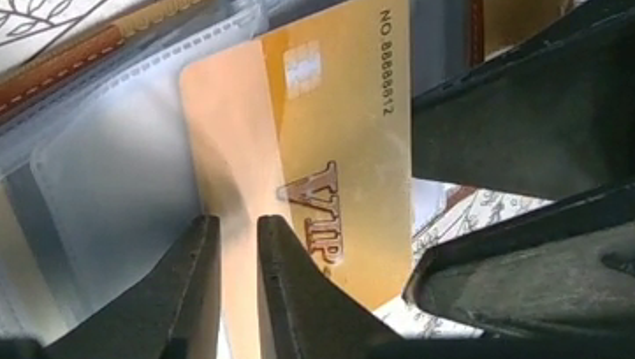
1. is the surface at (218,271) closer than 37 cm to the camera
Yep.
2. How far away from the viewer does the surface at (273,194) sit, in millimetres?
~158 mm.
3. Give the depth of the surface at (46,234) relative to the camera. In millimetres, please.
~128 mm.
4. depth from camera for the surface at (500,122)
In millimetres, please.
~180 mm.
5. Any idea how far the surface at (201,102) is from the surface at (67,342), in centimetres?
~6.5 cm.
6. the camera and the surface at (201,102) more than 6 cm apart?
Yep.
